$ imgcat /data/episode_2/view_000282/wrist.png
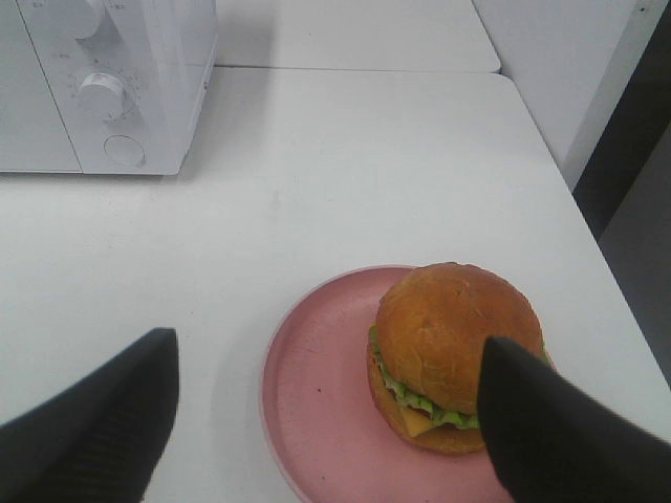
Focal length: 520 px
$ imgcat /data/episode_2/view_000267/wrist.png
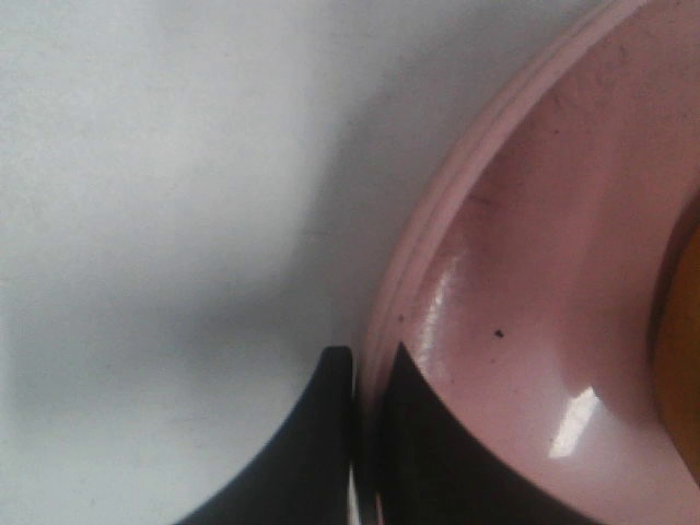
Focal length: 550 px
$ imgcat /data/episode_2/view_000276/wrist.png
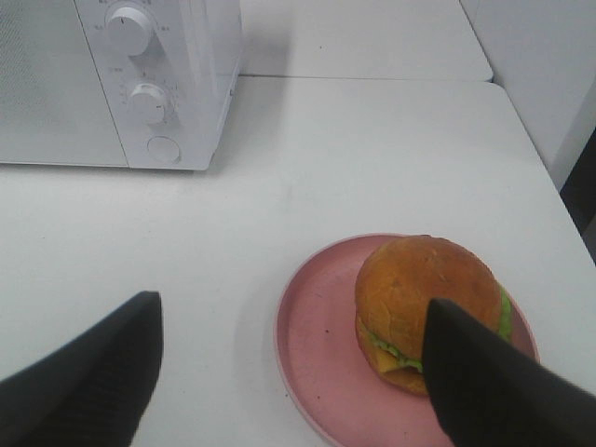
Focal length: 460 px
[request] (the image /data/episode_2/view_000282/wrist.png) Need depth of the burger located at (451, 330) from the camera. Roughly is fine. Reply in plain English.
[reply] The camera is 30cm from the burger located at (451, 330).
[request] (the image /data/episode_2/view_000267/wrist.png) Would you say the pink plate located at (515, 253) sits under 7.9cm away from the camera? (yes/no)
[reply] No
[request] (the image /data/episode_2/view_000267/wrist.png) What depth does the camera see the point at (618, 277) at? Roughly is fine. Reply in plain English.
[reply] Its depth is about 13cm.
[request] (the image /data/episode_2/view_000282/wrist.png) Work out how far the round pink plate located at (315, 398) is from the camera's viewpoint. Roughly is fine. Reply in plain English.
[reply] Close to 37cm.
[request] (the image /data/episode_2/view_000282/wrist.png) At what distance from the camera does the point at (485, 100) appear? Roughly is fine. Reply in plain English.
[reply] 65cm or so.
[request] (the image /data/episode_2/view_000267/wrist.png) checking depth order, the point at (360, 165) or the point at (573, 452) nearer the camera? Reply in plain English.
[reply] the point at (360, 165)
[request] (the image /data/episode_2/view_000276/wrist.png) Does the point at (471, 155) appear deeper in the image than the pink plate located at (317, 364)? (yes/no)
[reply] Yes
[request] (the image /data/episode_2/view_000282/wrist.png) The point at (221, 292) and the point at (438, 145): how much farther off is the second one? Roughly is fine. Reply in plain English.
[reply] Close to 15cm.
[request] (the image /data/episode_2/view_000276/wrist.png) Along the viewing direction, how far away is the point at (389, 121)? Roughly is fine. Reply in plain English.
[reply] 62cm or so.
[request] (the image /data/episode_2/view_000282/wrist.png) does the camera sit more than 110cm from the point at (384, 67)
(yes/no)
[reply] No
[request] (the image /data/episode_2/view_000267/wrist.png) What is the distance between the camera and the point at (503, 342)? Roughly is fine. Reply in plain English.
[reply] That's 13cm.
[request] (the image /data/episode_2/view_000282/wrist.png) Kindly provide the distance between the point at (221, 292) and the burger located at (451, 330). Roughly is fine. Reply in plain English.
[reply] Somewhere around 21cm.
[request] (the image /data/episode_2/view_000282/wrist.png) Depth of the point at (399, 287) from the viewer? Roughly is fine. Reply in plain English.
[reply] The depth is 34cm.
